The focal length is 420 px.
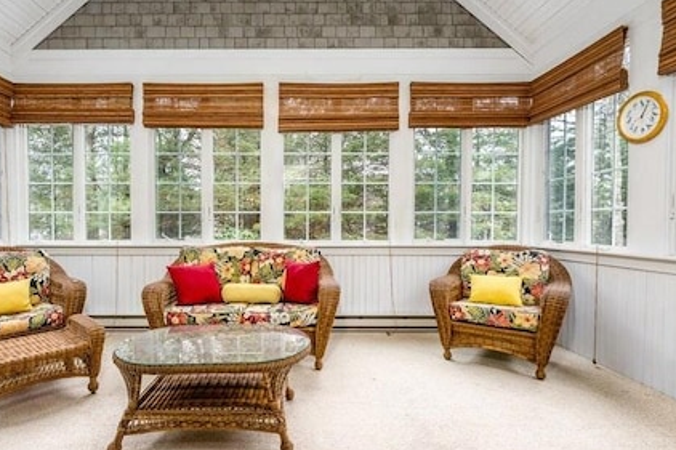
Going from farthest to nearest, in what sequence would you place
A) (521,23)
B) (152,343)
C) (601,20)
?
1. (521,23)
2. (601,20)
3. (152,343)

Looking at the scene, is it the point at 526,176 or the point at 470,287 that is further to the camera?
the point at 526,176

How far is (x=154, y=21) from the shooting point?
4.22 m

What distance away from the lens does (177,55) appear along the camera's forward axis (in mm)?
4229

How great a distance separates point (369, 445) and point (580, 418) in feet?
4.28

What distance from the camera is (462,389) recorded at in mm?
2947

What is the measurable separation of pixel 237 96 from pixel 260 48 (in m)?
0.55

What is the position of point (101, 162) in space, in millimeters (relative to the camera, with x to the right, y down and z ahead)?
(-2536, -665, 4263)

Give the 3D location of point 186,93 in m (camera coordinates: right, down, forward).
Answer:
(-1.58, -1.35, 4.22)

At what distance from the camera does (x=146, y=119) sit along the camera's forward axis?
419 centimetres

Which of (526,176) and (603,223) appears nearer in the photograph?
(603,223)

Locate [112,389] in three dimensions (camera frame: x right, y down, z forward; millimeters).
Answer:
(-1529, 1113, 2678)

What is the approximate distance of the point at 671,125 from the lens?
120 inches

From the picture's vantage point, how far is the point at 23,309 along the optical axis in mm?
2861

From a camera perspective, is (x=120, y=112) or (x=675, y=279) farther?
(x=120, y=112)

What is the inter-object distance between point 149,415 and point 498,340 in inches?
100

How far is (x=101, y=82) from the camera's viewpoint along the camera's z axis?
4.15 m

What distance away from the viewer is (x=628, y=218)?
3.36 m

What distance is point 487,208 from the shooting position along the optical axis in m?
4.65

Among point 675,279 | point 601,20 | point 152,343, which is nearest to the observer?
point 152,343

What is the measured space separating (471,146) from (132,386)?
3936mm

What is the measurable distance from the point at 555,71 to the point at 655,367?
260cm

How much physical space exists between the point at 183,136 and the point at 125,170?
71cm
